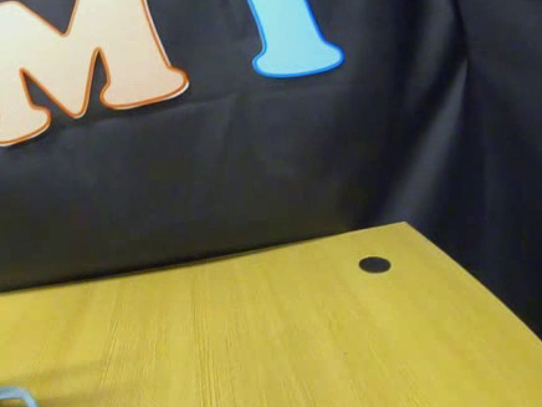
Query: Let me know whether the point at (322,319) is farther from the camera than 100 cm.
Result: no
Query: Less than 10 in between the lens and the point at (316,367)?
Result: no
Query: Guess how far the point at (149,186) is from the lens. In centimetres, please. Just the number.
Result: 68.1
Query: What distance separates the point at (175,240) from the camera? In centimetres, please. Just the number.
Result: 73.0
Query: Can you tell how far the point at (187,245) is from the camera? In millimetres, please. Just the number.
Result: 739
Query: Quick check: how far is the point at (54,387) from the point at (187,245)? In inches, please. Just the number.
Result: 15.4
